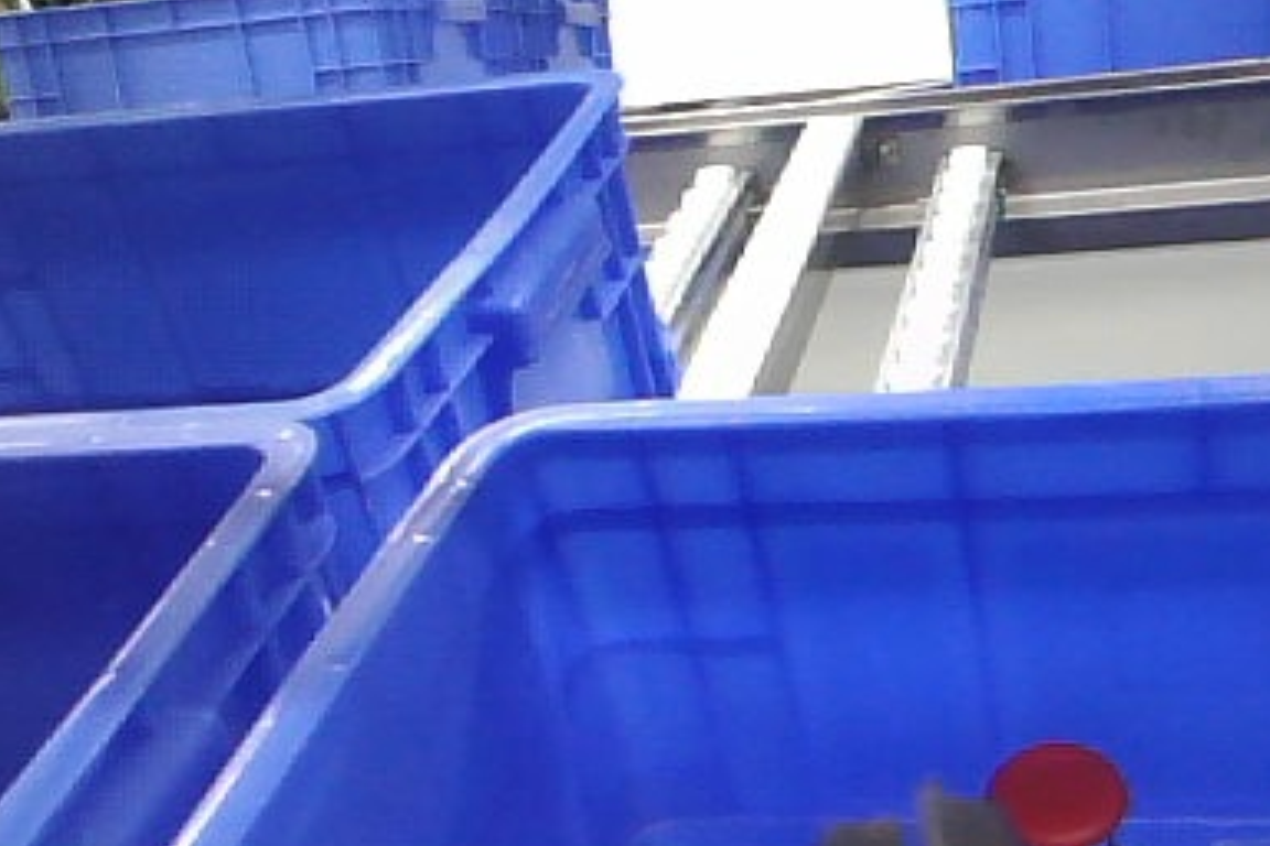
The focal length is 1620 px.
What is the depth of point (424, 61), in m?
1.604
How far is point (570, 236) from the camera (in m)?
0.684
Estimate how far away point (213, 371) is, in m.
0.887
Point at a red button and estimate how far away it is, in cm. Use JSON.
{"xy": [1063, 791], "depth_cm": 44.3}
